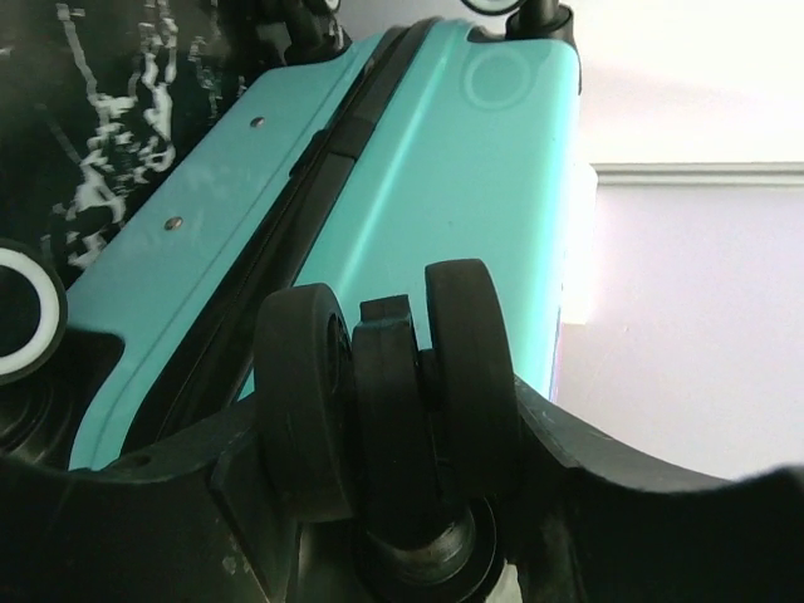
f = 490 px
(1) A helper must lay a rope straight from the camera to one object. Which requires the shortest rope, the luggage or the round wheel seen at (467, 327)? Format: JSON
Solution: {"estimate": "the round wheel"}
(2) Imagine walking toward the camera from a point far beyond both objects along its line of sight. Which would you reach second, the round wheel or the luggage? Format: JSON
Solution: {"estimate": "the round wheel"}
